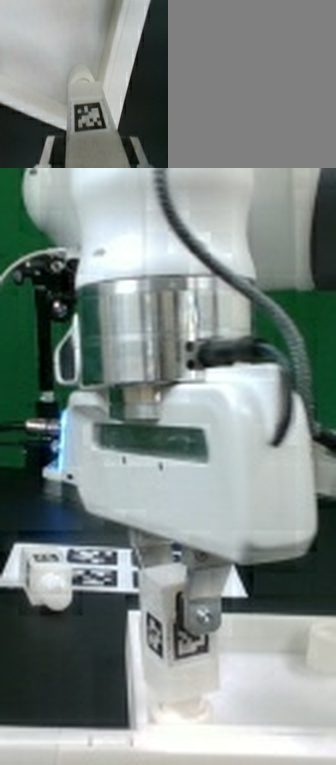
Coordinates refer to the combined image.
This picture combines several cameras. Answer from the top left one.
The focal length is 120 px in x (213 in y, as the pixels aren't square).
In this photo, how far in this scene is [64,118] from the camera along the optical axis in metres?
0.132

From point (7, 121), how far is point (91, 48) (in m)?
0.119

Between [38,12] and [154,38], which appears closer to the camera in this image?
[38,12]

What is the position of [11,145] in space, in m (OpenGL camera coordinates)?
(-0.096, -0.046, -0.156)

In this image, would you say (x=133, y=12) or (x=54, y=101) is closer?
(x=133, y=12)

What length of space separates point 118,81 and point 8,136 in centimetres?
14.4

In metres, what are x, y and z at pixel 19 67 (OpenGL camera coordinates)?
(-0.078, 0.010, -0.142)

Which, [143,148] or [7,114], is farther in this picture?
[143,148]

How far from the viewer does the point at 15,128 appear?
0.503 ft

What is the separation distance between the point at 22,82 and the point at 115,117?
0.114 metres

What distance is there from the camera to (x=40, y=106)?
5.10 inches

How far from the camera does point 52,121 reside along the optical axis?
5.09 inches

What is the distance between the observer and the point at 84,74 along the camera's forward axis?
129 mm

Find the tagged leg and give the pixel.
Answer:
(88,112)

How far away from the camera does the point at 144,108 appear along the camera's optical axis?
17.3cm

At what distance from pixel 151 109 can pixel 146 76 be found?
0.032m

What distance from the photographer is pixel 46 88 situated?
0.492 feet

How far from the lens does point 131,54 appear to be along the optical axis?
5.09 inches
